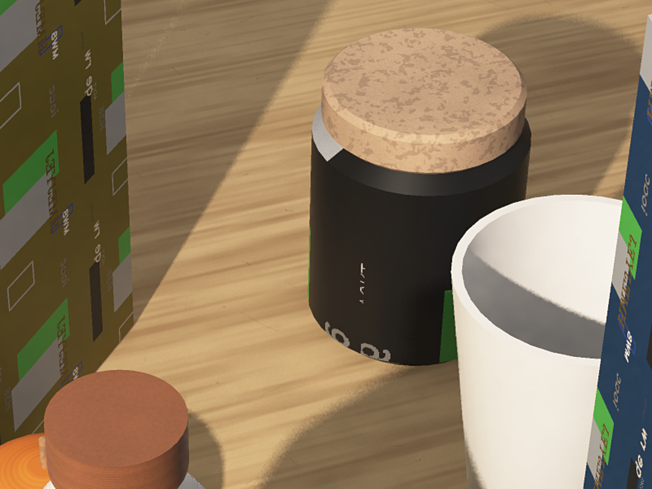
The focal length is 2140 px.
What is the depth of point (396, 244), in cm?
68.9
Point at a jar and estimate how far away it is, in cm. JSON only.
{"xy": [407, 184], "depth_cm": 67.6}
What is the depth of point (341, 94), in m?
0.684
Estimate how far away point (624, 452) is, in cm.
56.3
